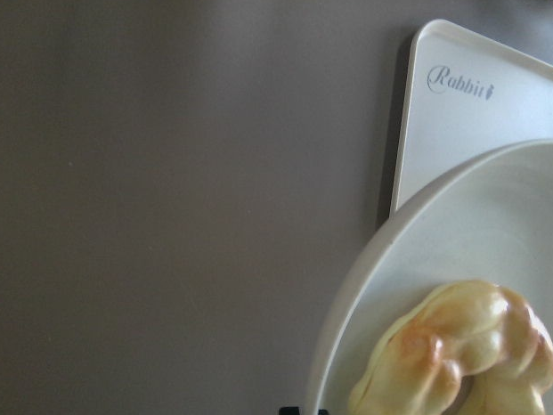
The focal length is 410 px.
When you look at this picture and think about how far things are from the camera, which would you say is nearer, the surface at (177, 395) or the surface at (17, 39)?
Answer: The surface at (17, 39).
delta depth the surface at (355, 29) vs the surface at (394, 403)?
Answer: 8.3 inches.
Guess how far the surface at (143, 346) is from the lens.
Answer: 11.9 inches.
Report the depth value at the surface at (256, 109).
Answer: 13.0 inches.
